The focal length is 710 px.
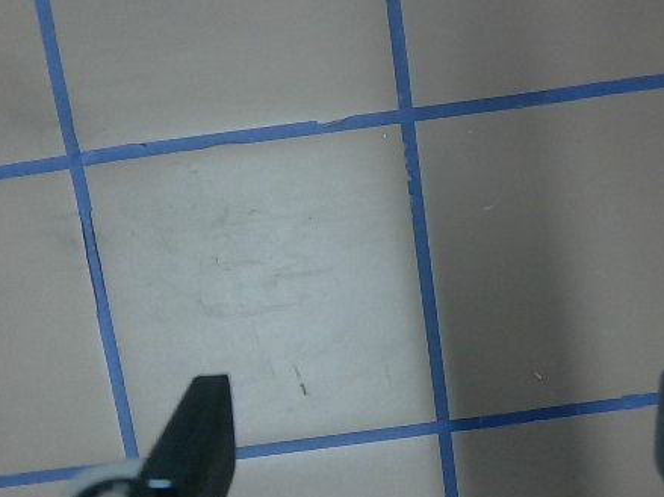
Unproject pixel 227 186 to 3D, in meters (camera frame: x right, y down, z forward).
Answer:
(-0.075, -0.045, 0.516)

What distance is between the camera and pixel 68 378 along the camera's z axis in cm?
55.6

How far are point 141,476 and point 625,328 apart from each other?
1.562ft

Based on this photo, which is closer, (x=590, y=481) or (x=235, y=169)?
(x=235, y=169)

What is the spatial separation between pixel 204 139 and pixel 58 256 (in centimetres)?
13.9

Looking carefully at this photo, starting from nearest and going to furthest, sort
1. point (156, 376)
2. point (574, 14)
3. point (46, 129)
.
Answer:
point (574, 14)
point (46, 129)
point (156, 376)

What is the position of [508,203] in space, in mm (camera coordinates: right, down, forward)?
(128, -33, 504)

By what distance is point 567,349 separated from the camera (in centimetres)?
52.5

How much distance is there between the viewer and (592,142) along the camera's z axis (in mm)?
490

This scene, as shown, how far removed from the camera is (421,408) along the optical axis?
0.543 metres

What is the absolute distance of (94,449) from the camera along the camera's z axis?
56.8cm

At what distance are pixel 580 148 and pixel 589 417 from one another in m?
0.207

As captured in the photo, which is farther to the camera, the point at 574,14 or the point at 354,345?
the point at 354,345

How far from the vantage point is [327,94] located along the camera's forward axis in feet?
1.629

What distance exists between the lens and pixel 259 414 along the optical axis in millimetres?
553

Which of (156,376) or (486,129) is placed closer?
(486,129)

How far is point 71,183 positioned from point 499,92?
312 millimetres

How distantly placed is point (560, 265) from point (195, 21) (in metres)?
0.313

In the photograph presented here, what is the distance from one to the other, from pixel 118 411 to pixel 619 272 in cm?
39.1

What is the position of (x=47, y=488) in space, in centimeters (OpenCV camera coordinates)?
(-21.9, 18.6, 57.7)

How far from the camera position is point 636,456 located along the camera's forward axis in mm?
539

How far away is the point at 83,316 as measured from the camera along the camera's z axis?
0.545 m

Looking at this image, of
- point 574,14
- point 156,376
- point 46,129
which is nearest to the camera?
point 574,14
